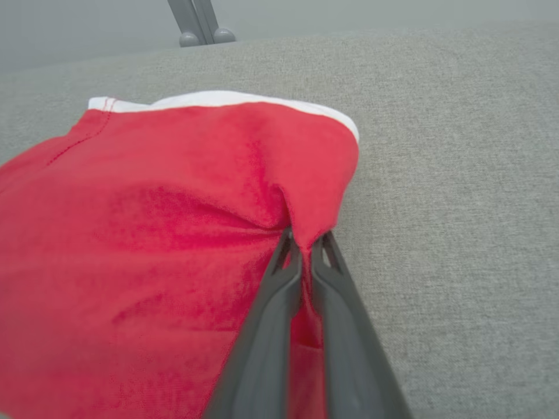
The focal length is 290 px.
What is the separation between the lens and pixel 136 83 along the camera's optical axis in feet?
0.831

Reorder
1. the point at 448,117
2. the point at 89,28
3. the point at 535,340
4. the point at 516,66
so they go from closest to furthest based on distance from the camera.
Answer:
the point at 535,340 < the point at 448,117 < the point at 516,66 < the point at 89,28

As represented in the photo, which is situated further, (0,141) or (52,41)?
(52,41)

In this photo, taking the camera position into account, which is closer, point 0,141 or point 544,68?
point 544,68

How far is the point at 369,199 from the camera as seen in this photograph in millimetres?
163

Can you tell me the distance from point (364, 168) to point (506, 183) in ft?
0.270

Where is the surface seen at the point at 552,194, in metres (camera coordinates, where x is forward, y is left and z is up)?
(0.152, -0.157, 0.009)

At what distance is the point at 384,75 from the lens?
8.65 inches

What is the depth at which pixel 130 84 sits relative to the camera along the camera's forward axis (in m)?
0.255

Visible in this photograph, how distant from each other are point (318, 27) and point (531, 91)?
424 mm

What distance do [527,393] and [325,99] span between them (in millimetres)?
201

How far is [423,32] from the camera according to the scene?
25.1cm

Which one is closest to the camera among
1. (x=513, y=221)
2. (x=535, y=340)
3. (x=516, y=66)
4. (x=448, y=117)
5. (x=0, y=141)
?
(x=535, y=340)

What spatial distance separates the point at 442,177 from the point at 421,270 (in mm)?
62

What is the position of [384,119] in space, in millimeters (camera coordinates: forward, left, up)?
(194, -73, 63)

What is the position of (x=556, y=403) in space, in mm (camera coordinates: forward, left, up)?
(108, -115, -81)

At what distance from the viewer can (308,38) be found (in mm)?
263

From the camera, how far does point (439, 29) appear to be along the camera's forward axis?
249mm

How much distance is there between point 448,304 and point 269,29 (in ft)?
1.848

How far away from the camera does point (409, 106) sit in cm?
19.9

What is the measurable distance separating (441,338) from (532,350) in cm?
4.0

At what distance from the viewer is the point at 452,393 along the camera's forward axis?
4.52 inches
